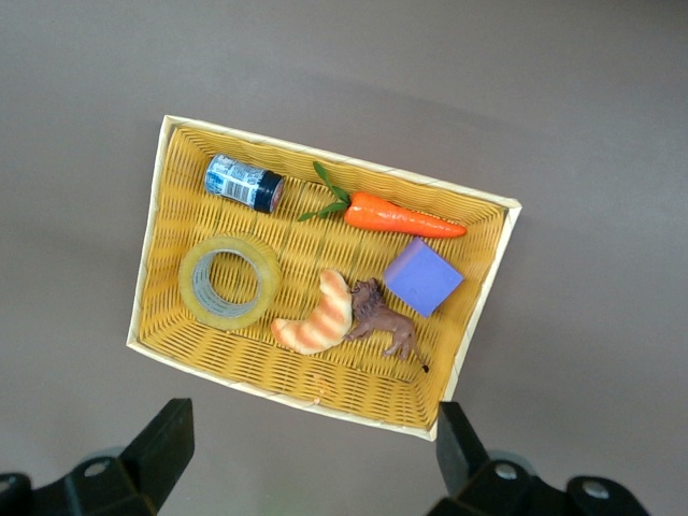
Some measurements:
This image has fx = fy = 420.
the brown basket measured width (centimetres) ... 38.2
